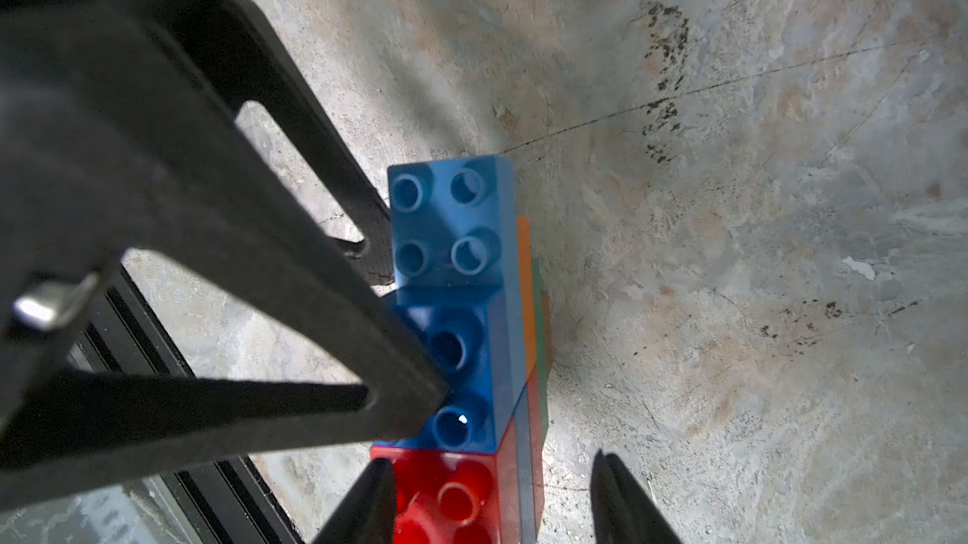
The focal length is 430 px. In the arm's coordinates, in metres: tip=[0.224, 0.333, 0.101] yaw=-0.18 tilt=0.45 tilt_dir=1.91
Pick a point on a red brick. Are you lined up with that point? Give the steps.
Red brick: at (452, 524)
Where the gripper would land: (485, 476)
Error right in the picture: about -0.007 m
Error up in the picture: about -0.010 m
Picture right, in the arm's axes = (cos(yaw), sin(yaw)) = (cos(-0.18), sin(-0.18)) = (0.984, -0.179)
Picture up, in the arm's axes = (-sin(yaw), cos(yaw)) = (0.179, 0.984)
Move = error right * picture right + error up * picture up = -0.007 * (0.984, -0.179) + (-0.010) * (0.179, 0.984) = (-0.009, -0.009) m
Goal = tip + move = (0.224, 0.333) + (-0.009, -0.009) = (0.215, 0.324) m
Length of the move = sqrt((-0.009)^2 + (-0.009)^2) = 0.013 m
Lined up (within 0.02 m)? 0.013 < 0.02, so yes
